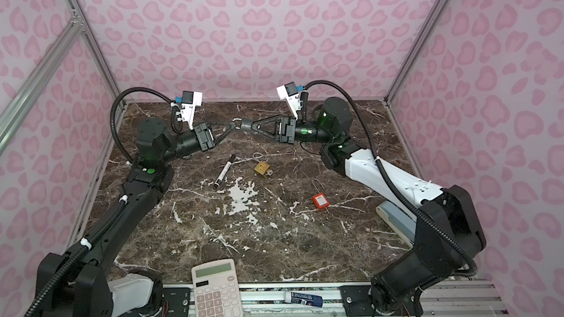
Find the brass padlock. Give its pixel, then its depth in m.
(262, 167), 1.001 m
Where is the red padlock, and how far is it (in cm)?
(320, 200), 91.8 cm
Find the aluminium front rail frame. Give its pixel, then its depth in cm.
(468, 308), 74.2 cm
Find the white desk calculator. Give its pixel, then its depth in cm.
(217, 300), 73.3 cm
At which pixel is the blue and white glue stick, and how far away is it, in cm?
(298, 298), 73.4 cm
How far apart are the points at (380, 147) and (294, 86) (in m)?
0.585
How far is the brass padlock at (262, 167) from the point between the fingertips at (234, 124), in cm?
35.9
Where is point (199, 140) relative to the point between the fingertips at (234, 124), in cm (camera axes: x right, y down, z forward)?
-7.6, 3.3, -6.7
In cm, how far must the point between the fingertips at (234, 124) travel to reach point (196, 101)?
10.8
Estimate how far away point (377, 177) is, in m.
0.551
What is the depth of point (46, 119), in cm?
82.1
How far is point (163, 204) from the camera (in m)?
0.933
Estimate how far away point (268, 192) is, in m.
0.953
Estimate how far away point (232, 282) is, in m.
0.760
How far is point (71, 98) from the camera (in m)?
0.942
